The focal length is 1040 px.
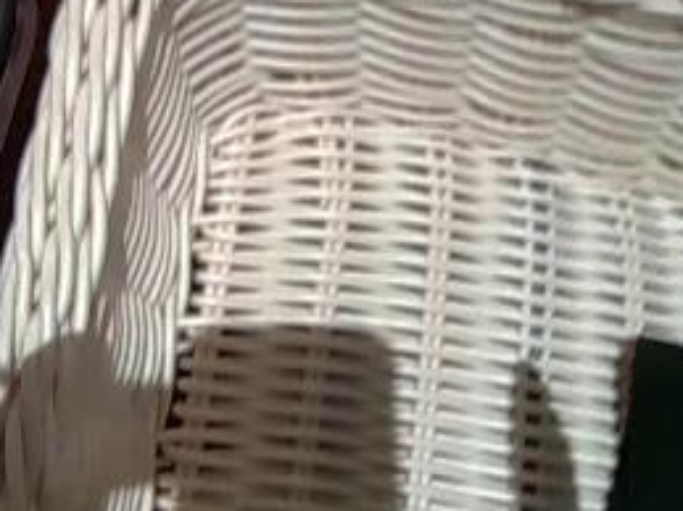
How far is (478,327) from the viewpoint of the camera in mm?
244

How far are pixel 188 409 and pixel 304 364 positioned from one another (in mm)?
28

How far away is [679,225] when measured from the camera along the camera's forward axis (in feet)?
0.84

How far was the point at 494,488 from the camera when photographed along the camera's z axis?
0.23 meters

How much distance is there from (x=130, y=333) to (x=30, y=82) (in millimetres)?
77

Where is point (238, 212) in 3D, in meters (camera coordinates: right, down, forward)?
(-0.024, -0.010, 0.237)

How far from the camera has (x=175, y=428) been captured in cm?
22.6

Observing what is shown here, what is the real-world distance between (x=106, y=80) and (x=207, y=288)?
0.214 feet

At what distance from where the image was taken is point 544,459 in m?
0.24

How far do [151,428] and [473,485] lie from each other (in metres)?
0.07

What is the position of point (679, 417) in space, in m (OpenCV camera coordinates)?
(0.077, 0.037, 0.239)

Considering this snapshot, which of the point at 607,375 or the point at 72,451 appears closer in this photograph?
the point at 72,451

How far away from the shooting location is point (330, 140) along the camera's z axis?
244 millimetres

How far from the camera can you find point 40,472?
6.53 inches

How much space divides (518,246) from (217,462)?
0.09 m

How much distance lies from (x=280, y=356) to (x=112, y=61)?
0.08 meters

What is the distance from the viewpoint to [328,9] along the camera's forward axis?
0.21 meters

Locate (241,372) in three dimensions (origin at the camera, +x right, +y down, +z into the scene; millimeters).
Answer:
(-22, 26, 230)

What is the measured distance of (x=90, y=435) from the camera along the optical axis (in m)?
0.18
